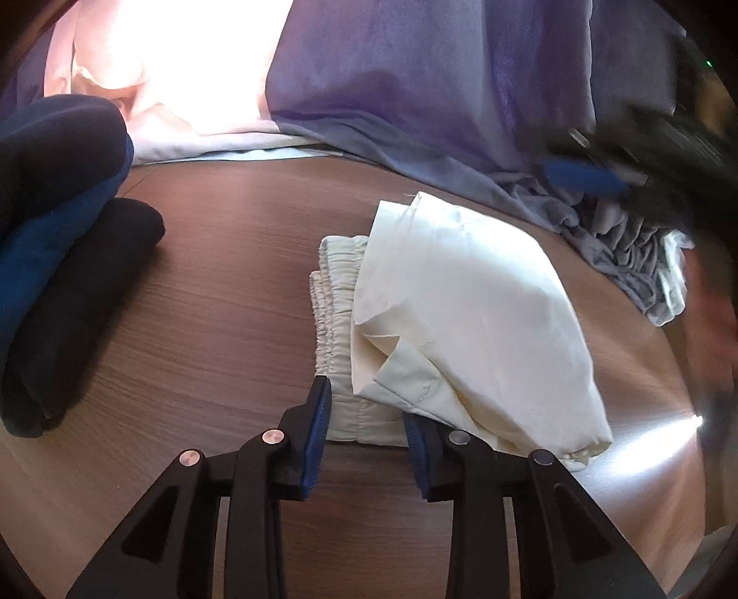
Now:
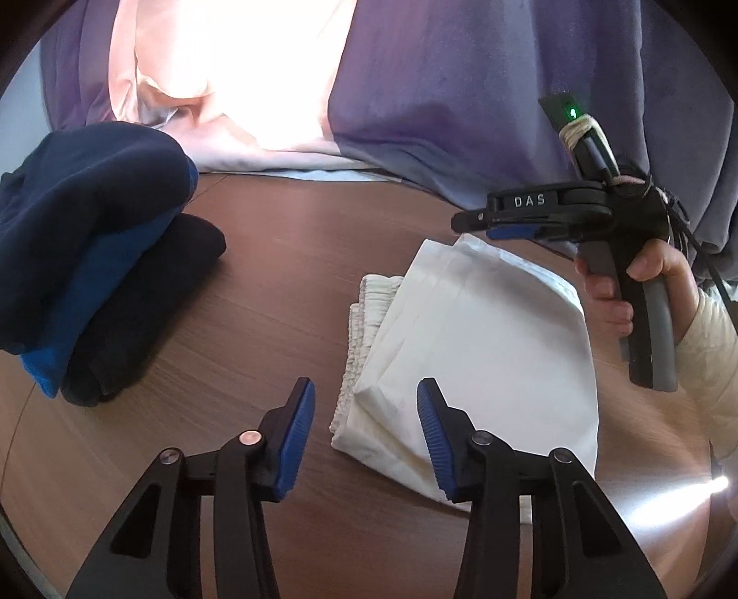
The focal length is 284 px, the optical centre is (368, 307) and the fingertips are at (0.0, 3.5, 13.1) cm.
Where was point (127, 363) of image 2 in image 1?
[68, 377]
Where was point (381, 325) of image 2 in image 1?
[355, 286]
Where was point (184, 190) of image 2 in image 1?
[118, 157]
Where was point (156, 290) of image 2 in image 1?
[92, 284]
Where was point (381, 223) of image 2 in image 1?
[326, 195]
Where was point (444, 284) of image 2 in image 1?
[412, 240]
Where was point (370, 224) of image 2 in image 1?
[315, 196]
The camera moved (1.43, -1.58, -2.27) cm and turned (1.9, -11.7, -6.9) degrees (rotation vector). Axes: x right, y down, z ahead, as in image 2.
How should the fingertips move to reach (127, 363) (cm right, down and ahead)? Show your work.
Match in image 1: (68, 377)
Lens distortion: too large to triangulate
Estimated depth ≈ 13.6 cm
Right of the camera ≈ -16.2 cm
Down from the camera ≈ 3.7 cm
From the fingertips = (right, down, depth) − fingertips = (-16.2, 3.7, 13.6) − (0.0, 3.5, 13.1) = (-16.2, 0.2, 0.5) cm
Between the fingers? no
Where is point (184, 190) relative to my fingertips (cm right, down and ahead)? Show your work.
Match in image 1: (118, 157)
Lens distortion: too large to triangulate
Estimated depth ≈ 14.1 cm
Right of the camera ≈ -11.8 cm
Down from the camera ≈ -7.5 cm
From the fingertips = (right, down, depth) − fingertips = (-11.8, -7.5, 14.1) − (0.0, 3.5, 13.1) = (-11.8, -11.0, 1.0) cm
Between the fingers? no
